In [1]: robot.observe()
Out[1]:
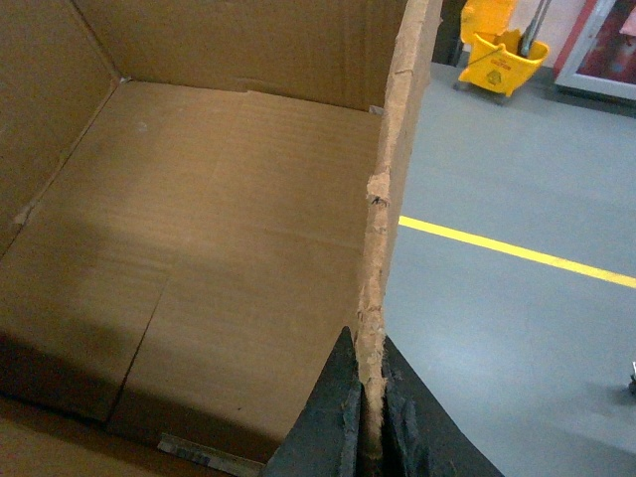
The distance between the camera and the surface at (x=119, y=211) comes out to 12.7 inches.
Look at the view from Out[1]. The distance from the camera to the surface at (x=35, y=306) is 11.3 inches.
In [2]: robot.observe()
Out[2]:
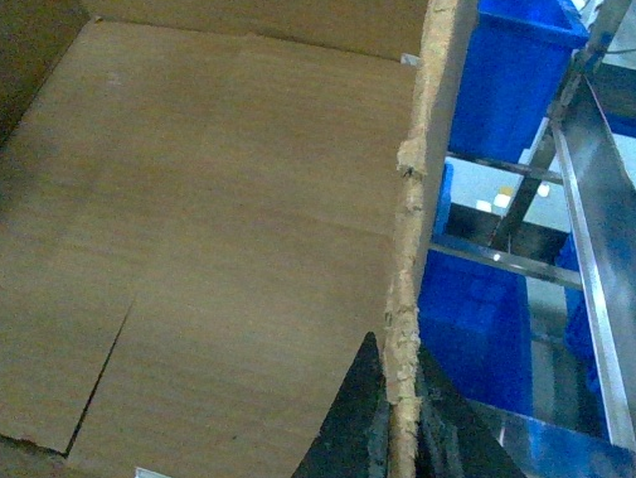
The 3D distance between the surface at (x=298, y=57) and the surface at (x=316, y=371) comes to 8.8 inches.
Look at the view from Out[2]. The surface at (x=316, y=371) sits 10.4 inches from the camera.
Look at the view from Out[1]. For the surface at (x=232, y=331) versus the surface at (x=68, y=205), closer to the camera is the surface at (x=232, y=331).
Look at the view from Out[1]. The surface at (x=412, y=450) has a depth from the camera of 2.5 inches.
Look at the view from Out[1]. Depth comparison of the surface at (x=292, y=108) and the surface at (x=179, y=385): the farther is the surface at (x=292, y=108).
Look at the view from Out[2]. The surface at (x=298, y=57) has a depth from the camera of 14.3 inches.
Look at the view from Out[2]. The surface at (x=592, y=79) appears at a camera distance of 33.3 inches.
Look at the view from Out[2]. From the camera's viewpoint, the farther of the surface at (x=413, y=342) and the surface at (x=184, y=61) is the surface at (x=184, y=61).
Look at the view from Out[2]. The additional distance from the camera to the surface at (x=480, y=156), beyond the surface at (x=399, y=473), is 24.6 inches.
